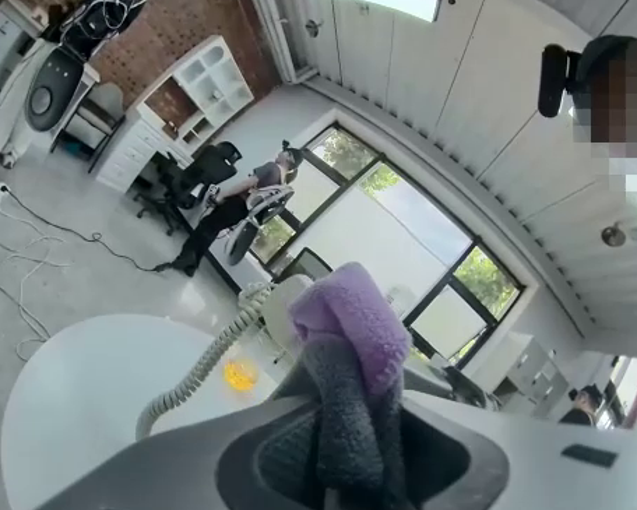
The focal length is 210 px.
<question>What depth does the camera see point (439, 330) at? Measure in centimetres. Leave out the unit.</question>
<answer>220.0</answer>
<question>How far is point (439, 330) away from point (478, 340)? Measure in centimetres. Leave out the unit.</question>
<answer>55.3</answer>
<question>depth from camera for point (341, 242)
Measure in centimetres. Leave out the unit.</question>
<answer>266.2</answer>
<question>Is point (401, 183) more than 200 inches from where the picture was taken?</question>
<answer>No</answer>
